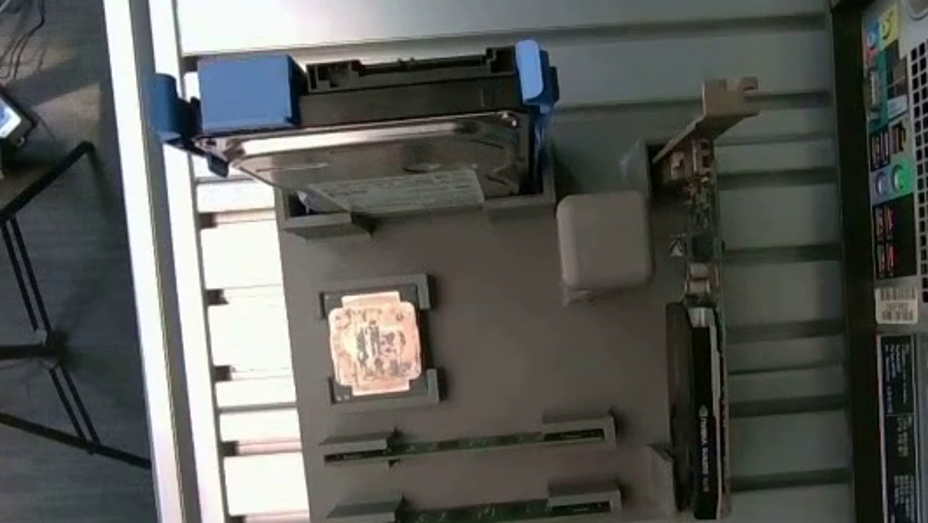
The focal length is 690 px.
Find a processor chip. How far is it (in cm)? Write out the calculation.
Pixel: (374, 326)
Endpoints: (370, 292), (380, 395)
Apparent size = √((380 - 370)² + (395 - 292)²) = 103 px
Actual size ≈ 5.1 cm
Depth = focal length × actual size / apparent size = 690 × 5.1 / 103 = 34.2 cm
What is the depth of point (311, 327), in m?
0.349
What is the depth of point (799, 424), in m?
0.363
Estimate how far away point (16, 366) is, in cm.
117.8
